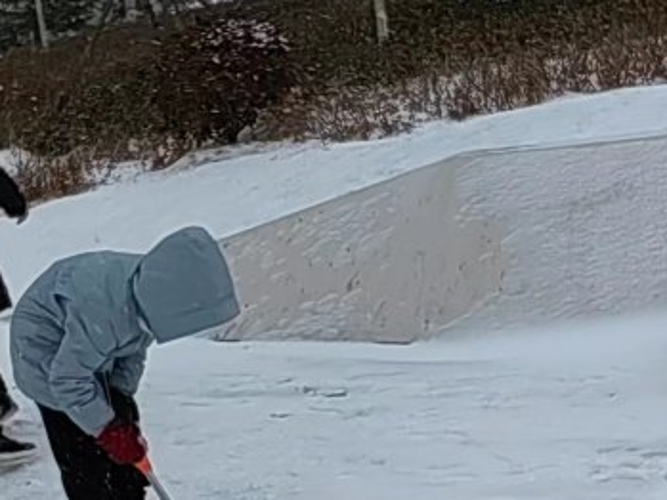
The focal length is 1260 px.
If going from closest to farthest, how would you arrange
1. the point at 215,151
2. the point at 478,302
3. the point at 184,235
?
the point at 184,235 → the point at 478,302 → the point at 215,151

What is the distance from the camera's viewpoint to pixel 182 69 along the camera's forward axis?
32.4ft

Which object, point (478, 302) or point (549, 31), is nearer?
point (478, 302)

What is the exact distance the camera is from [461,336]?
552cm

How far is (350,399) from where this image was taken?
4.75 m

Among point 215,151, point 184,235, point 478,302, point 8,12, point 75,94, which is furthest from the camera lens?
point 8,12

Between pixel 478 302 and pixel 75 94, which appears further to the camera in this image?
pixel 75 94

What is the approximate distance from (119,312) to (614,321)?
284cm

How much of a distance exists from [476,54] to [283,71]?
5.26 ft

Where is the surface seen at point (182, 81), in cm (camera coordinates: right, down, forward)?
(-117, -131, 985)

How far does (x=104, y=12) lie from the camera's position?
1916cm

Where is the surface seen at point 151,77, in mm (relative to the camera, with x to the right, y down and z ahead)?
(-1622, -1540, 11358)

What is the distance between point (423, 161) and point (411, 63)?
390 centimetres

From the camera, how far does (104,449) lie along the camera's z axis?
324 centimetres

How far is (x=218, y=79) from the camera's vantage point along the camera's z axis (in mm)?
9701

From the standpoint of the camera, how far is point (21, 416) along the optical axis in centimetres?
478

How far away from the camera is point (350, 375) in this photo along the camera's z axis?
16.7 ft

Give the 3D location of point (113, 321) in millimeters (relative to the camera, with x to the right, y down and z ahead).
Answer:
(-544, 178, 3114)

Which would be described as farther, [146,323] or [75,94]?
[75,94]

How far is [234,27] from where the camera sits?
9.89 meters

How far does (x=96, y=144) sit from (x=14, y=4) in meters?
11.1

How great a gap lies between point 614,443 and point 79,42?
1444 cm

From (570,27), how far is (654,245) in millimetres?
5422
